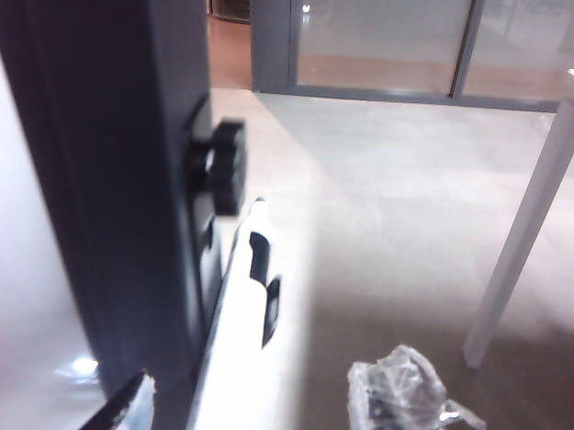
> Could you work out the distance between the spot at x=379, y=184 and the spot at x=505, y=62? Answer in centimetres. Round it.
126
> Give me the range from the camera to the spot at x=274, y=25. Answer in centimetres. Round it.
218
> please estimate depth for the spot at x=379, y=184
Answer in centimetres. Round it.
179
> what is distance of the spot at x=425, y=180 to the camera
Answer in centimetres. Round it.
185
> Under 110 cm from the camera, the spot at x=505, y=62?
Nope
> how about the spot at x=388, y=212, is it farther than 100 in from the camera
Nope
